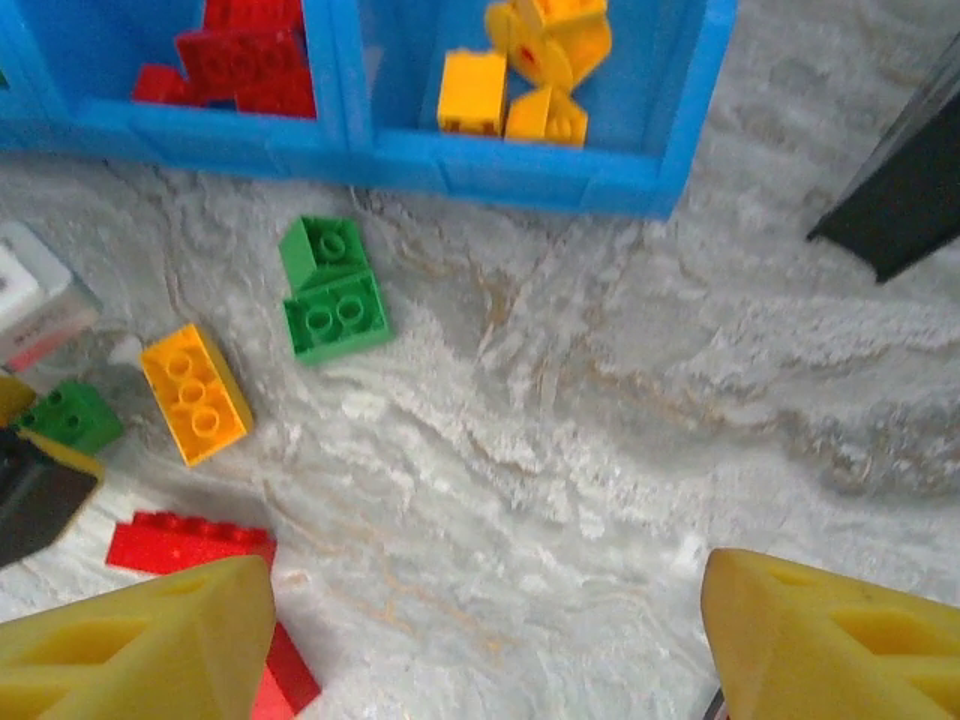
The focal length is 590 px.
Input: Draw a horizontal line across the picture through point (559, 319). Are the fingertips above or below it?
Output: The fingertips appear below point (559, 319) in the picture.
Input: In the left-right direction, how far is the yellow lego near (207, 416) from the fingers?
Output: My estimate is 13.3 cm to the left.
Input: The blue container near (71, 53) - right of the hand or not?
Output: no
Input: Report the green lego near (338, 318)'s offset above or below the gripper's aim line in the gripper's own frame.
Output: The up/down move of the end effector in its own frame that lines it up with the green lego near (338, 318) is 3.3 cm down.
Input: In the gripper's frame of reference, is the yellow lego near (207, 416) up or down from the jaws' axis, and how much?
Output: The TCP, moving up or down in the gripper's frame to center on the yellow lego near (207, 416), needs to go 7.2 cm down.
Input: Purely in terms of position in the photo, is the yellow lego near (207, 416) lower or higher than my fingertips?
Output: The yellow lego near (207, 416) is higher in the photo.
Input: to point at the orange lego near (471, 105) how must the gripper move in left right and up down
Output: 0.5 cm to the left and 6.3 cm up to line up with the orange lego near (471, 105).
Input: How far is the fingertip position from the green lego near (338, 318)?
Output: Something like 21.6 cm.
